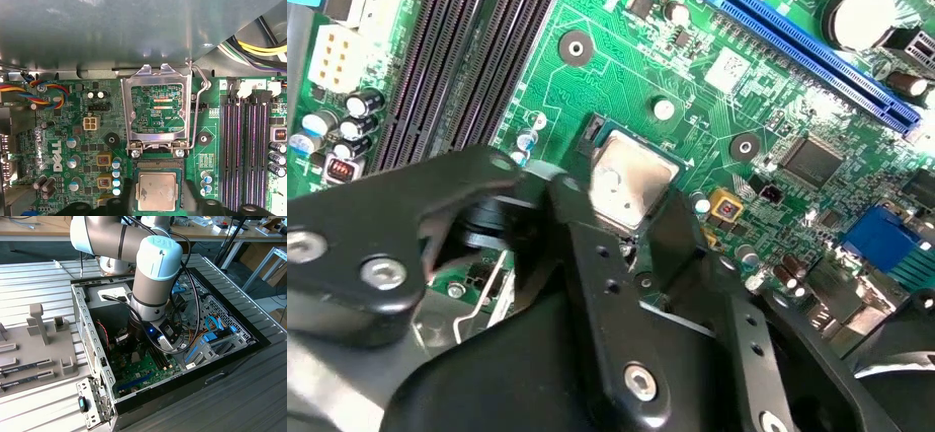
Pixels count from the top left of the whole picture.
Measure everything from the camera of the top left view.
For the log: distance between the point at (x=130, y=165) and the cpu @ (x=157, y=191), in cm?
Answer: 2.9 cm
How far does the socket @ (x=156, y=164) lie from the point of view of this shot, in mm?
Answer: Roughly 162 mm from the viewpoint.
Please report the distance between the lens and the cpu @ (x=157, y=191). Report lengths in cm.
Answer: Roughly 15.7 cm.
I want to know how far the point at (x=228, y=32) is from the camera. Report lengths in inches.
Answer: Estimated at 2.8 in.
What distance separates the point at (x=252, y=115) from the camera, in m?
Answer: 0.155 m, roughly.
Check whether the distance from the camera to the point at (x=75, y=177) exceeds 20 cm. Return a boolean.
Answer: false
